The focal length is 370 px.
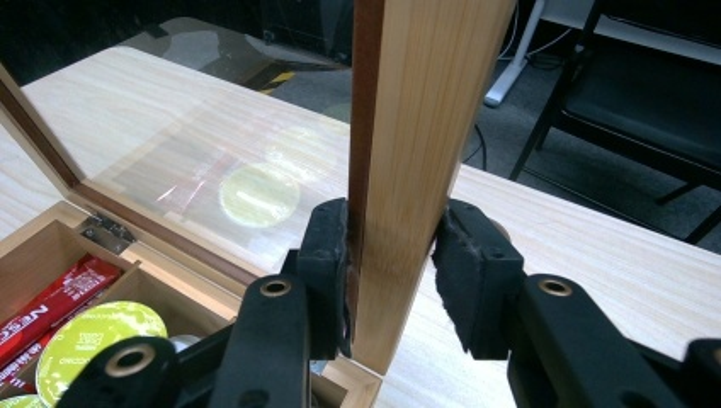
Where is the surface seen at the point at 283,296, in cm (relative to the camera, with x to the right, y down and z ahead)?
(-1.3, 1.6, 6.4)

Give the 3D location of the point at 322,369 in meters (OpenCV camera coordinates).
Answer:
(-0.018, 0.080, 0.176)

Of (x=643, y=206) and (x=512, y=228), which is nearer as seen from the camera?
(x=512, y=228)

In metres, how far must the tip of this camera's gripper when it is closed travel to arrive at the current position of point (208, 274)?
0.131

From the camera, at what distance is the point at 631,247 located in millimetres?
325

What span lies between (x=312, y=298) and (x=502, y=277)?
37mm

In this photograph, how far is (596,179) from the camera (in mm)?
1293

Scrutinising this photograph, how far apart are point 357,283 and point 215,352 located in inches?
1.98

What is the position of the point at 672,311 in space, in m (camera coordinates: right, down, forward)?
(0.244, 0.085, 0.286)

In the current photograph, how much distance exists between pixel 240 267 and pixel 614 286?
0.956ft

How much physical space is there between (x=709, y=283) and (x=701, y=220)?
120.3cm

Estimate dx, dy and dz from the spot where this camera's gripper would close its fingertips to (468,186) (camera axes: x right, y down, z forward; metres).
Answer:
(0.099, -0.024, 0.254)

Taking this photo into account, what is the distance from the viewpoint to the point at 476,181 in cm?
37.2

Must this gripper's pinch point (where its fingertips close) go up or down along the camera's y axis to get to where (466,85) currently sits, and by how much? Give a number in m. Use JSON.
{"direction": "up", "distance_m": 0.025}

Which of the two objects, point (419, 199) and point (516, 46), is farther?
point (516, 46)

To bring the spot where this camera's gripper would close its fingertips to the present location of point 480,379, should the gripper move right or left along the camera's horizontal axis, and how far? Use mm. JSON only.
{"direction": "right", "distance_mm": 72}

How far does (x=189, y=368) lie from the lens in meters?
0.062

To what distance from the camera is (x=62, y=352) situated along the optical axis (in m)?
0.172

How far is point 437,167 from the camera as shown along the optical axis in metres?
0.070

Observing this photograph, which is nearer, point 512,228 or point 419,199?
point 419,199

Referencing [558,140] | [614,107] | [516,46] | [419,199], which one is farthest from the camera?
[516,46]

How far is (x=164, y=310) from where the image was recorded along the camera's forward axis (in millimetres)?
223

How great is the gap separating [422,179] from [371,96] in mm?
19

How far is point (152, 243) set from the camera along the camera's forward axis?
213 millimetres

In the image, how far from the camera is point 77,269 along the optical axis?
0.778ft

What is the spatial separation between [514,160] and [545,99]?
1.572ft

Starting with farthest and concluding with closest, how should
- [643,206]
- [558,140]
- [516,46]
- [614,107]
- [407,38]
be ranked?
[516,46], [558,140], [643,206], [614,107], [407,38]
